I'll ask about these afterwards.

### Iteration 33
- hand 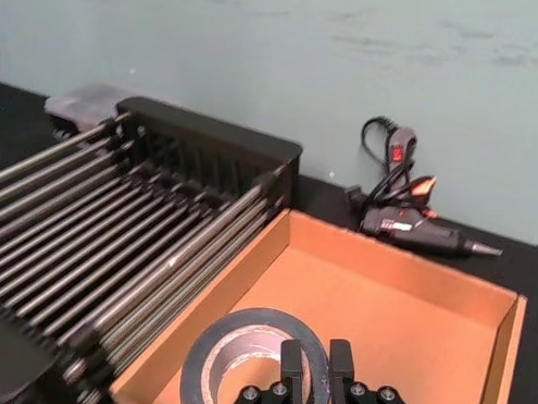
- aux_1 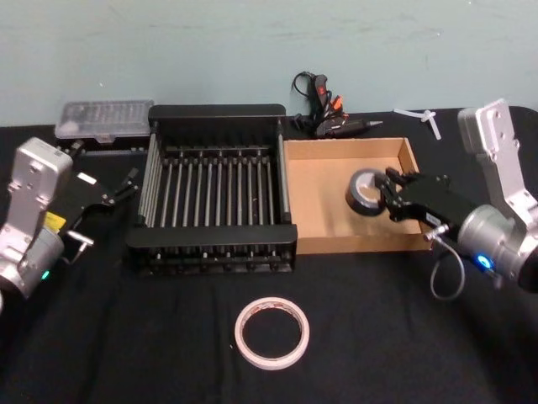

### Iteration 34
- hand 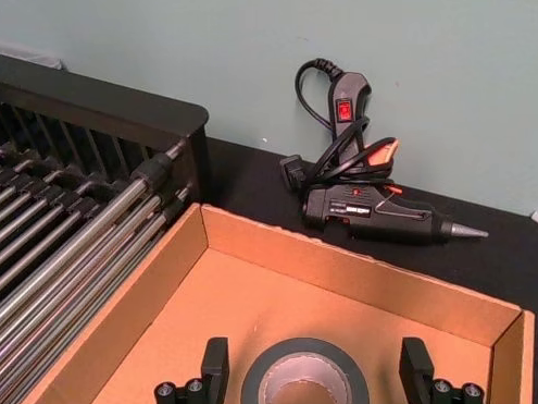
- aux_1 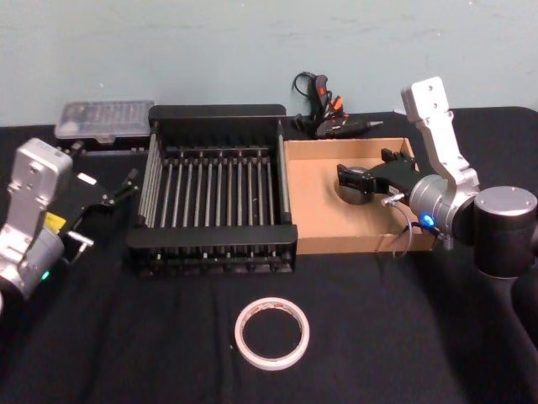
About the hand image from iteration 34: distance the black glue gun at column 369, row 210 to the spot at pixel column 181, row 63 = 20cm.
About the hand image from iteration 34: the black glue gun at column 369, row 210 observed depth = 29cm.
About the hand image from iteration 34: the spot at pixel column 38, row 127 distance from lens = 34cm.
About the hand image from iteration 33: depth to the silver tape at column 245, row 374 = 30cm.
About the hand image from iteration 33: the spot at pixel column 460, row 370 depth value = 29cm.
